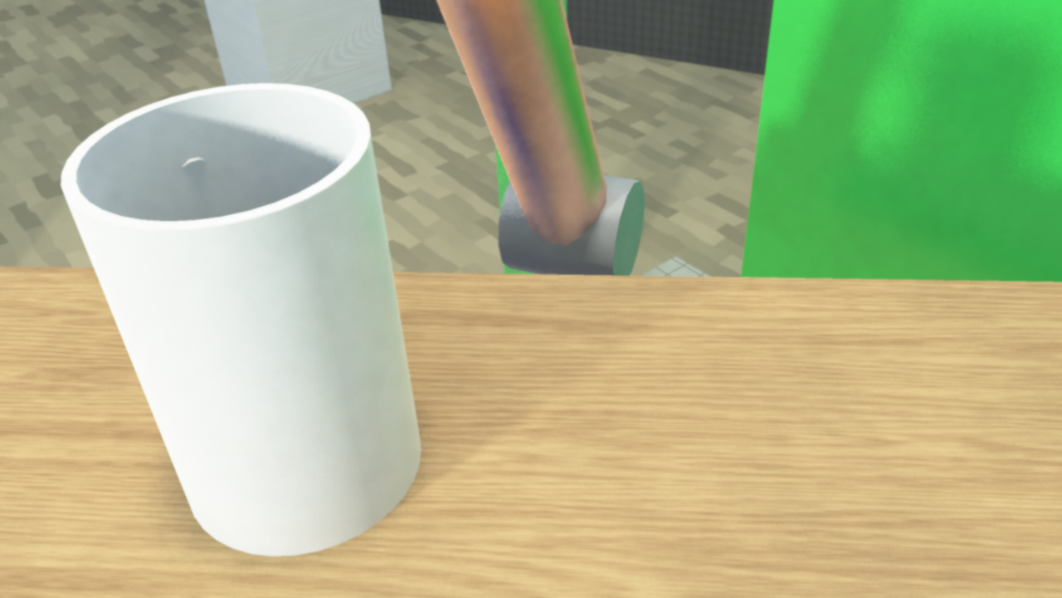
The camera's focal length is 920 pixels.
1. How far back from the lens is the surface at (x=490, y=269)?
7.0 feet.
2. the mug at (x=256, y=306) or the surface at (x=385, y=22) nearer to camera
Looks like the mug at (x=256, y=306).
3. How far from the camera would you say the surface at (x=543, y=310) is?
About 1.1 feet from the camera.
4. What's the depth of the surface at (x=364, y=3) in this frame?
I'd estimate 8.9 feet.
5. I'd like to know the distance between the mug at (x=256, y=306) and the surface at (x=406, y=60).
Straight line: 10.0 feet.
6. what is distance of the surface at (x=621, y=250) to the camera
Its depth is about 1.6 feet.
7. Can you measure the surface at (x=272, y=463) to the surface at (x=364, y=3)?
Looks like 8.8 feet.
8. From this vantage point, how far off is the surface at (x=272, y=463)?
Maybe 0.8 feet.
